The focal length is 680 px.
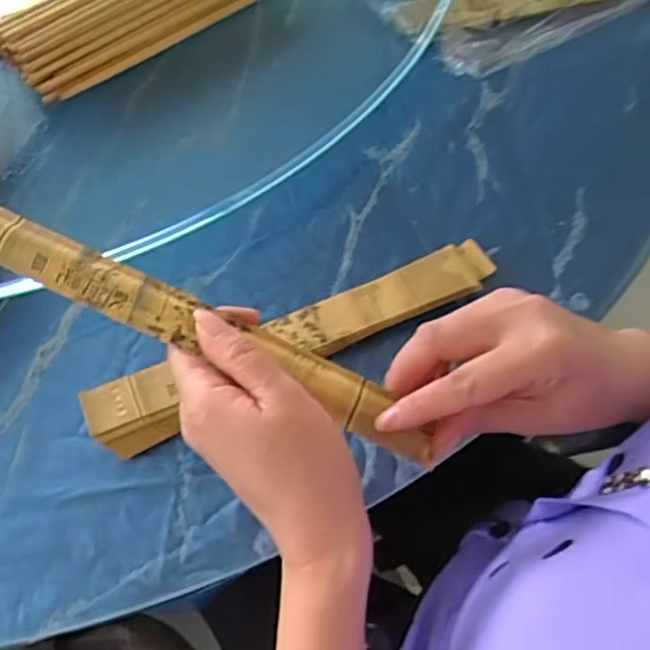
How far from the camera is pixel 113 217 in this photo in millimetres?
480

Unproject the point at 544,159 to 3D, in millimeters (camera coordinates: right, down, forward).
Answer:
(170, -129, 540)

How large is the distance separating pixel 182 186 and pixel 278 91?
137 mm

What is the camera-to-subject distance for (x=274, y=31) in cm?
57.9

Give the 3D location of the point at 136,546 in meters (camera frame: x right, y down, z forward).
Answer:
(-0.108, 0.126, 0.385)

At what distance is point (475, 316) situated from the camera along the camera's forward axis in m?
0.326

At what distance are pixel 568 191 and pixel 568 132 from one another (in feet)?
0.200

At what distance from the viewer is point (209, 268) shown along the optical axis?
480 mm

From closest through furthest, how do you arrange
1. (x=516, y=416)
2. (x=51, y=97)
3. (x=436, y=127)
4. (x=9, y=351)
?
(x=516, y=416) → (x=9, y=351) → (x=51, y=97) → (x=436, y=127)

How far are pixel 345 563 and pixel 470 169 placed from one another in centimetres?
34.5

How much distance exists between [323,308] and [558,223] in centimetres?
19.2

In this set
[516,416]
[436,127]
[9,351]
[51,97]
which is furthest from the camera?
[436,127]

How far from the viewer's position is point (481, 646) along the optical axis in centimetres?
29.9

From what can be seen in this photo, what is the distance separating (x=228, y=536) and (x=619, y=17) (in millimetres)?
548

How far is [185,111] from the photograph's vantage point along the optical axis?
1.759ft

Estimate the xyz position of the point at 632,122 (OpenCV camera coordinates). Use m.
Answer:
(0.245, -0.163, 0.560)

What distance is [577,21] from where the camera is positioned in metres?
0.605

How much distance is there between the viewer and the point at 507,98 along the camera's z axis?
1.873 feet

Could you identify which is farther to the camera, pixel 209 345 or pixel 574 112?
pixel 574 112

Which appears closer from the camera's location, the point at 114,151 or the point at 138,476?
the point at 138,476

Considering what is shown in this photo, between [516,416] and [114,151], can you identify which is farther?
[114,151]

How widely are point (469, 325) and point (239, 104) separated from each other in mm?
329

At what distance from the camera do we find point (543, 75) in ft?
1.917
